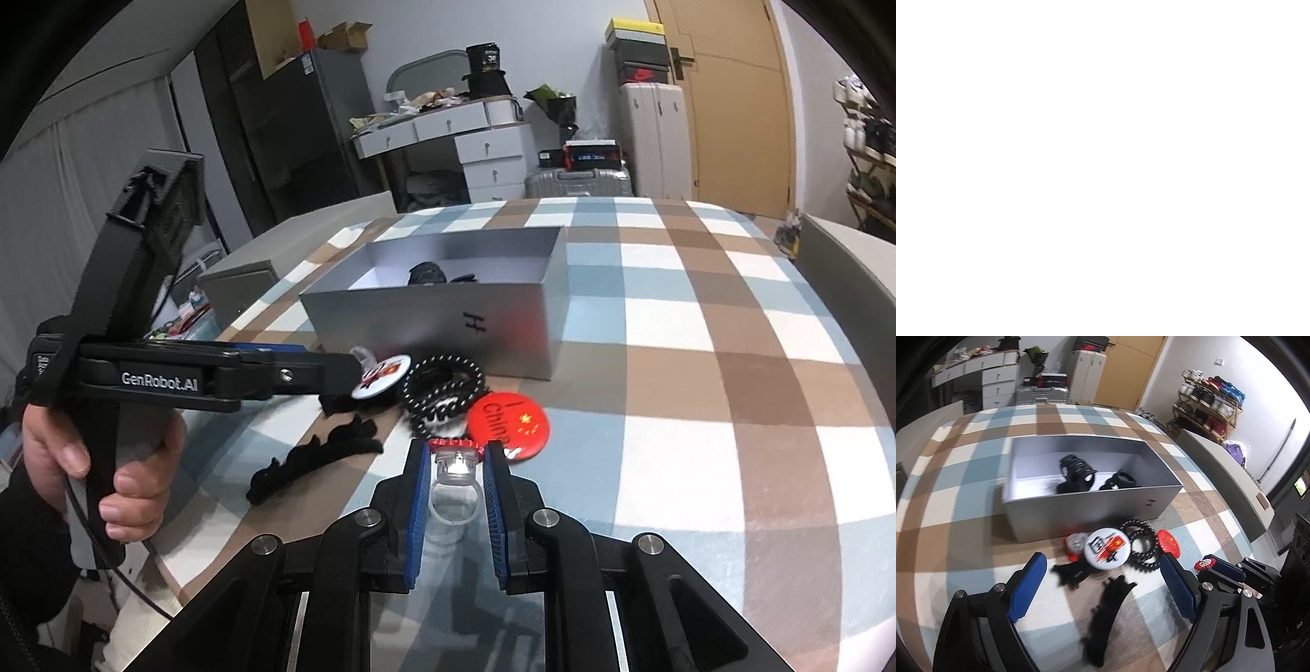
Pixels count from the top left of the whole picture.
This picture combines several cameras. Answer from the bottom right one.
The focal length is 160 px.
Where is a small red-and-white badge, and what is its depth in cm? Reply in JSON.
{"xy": [1075, 544], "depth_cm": 14.5}
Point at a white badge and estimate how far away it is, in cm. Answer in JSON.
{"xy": [1107, 548], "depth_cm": 14.1}
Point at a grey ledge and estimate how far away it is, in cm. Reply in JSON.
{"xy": [1232, 481], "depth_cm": 32.0}
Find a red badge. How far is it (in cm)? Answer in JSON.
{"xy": [1168, 544], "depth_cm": 17.5}
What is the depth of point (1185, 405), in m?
1.186
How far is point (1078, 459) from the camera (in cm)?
17.2
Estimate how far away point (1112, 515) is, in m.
0.161
